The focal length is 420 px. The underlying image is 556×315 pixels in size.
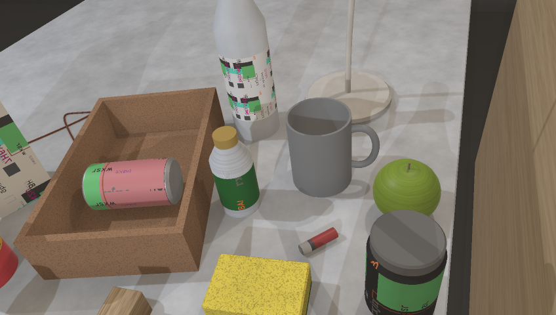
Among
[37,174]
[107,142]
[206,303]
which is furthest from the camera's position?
[107,142]

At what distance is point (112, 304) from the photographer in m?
0.450

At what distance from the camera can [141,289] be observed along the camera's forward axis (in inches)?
20.01

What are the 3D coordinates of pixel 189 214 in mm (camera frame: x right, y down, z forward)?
(-105, 67, 498)

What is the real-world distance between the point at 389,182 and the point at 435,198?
0.183ft

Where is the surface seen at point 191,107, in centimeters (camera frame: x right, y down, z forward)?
(-14.5, -8.4, 70.8)

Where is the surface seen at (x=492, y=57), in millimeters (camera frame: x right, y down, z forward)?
(1189, -554, 2343)

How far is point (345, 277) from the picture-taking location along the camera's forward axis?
487mm

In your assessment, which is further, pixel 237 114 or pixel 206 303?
pixel 237 114

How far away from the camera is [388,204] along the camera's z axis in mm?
502

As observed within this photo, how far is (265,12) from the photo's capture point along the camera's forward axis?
1.085 m

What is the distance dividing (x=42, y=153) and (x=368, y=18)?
0.742 meters

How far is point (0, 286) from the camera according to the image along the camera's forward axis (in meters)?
0.533

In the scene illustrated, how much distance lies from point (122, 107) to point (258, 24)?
0.285m

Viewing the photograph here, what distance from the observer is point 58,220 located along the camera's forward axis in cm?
55.7

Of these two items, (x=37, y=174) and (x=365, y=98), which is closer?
(x=37, y=174)

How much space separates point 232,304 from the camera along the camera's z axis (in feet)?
1.437

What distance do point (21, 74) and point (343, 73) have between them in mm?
744

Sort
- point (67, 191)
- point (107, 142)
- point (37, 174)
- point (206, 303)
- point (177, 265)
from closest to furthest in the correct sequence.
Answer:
point (206, 303)
point (177, 265)
point (67, 191)
point (37, 174)
point (107, 142)

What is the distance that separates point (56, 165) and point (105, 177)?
0.650 ft

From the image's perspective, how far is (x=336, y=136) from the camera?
0.519 meters

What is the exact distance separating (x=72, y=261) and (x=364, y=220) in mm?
364

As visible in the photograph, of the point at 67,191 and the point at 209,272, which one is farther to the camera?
the point at 67,191
